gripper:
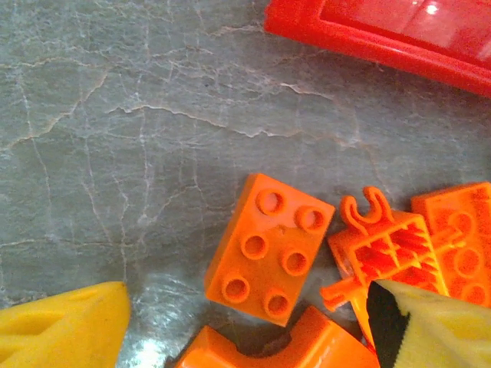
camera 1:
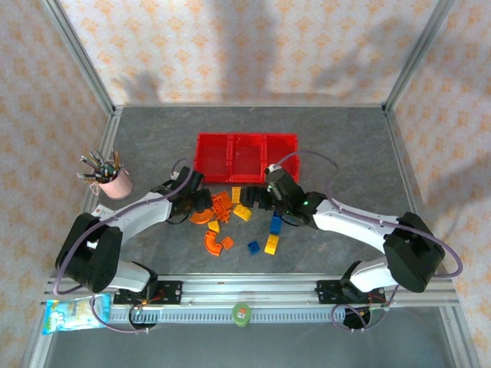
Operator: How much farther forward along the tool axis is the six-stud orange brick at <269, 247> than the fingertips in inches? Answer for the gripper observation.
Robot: 0.7
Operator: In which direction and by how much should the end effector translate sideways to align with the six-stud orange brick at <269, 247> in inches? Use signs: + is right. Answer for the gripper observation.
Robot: +0.3
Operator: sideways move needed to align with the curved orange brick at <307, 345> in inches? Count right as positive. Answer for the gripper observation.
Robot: +0.9
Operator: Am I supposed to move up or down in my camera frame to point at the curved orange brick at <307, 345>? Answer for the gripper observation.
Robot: down
